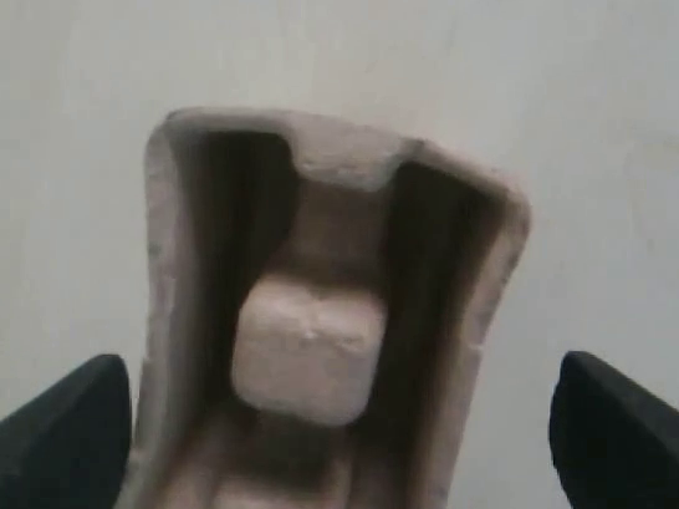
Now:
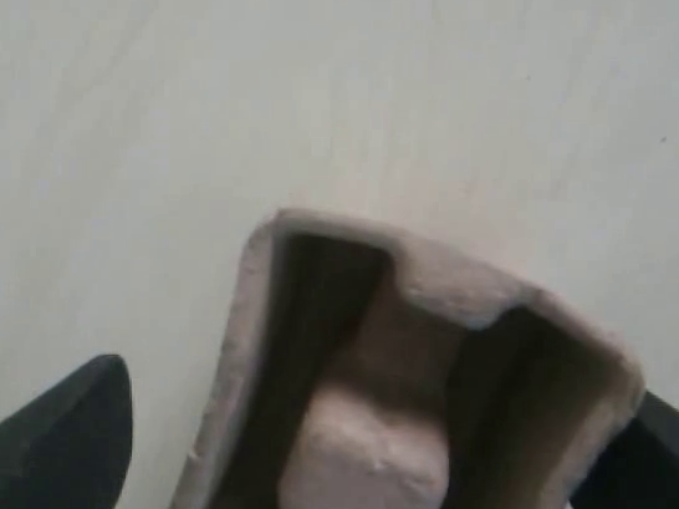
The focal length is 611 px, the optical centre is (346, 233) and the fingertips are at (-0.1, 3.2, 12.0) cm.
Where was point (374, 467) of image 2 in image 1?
[307, 336]
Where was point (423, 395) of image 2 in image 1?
[357, 267]
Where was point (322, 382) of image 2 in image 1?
[259, 274]
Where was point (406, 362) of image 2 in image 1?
[336, 242]
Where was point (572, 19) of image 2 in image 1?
out of view
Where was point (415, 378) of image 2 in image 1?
[348, 253]
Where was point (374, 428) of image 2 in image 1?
[305, 303]
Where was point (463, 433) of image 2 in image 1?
[419, 301]
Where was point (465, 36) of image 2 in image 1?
out of view
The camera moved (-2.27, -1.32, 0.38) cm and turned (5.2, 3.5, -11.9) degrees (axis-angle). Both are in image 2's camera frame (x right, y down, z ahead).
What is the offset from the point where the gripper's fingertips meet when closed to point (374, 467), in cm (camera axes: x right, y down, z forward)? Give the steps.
Same point in image 1: (307, 336)
Lens distortion: small
Corrected for the turn = (307, 336) rotated by (-5.2, -3.5, 11.9) degrees = (242, 380)
Disparity in x = 242 - 374 = -132 px
Pixels from centre = 242 - 346 = -104 px
Depth = (focal length * move right - pixels from centre * move ahead) / disparity = (611 * (-2.27) - (-104) * 0.38) / (-132) = (-1386.97 - (-39.52)) / (-132) = -1347.45 / (-132) = 10.2 cm
Right of the camera = (x - centre x) * depth / focal length = (374 - 346) * 10.2 / 611 = 0.5 cm
Down from the camera = (y - centre y) * depth / focal length = (467 - 233) * 10.2 / 611 = 3.9 cm
From the fingertips = (right, down, depth) - fingertips = (0.5, 3.9, 10.2) - (-0.1, 3.2, 12.0) = (0.6, 0.7, -1.8) cm
If I closed now, would that point be between the fingertips? yes
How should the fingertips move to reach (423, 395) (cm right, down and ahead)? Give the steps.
Same point in image 1: (357, 267)
Lens distortion: small
Corrected for the turn = (357, 267) rotated by (-5.2, -3.5, 11.9) degrees = (307, 320)
Disparity in x = 307 - 423 = -116 px
Pixels from centre = 307 - 346 = -39 px
Depth = (focal length * move right - pixels from centre * move ahead) / disparity = (611 * (-2.27) - (-39) * 0.38) / (-116) = (-1386.97 - (-14.82)) / (-116) = -1372.15 / (-116) = 11.8 cm
Right of the camera = (x - centre x) * depth / focal length = (423 - 346) * 11.8 / 611 = 1.5 cm
Down from the camera = (y - centre y) * depth / focal length = (395 - 233) * 11.8 / 611 = 3.1 cm
From the fingertips = (right, down, depth) - fingertips = (1.5, 3.1, 11.8) - (-0.1, 3.2, 12.0) = (1.6, -0.1, -0.2) cm
If I closed now, would that point be between the fingertips? yes
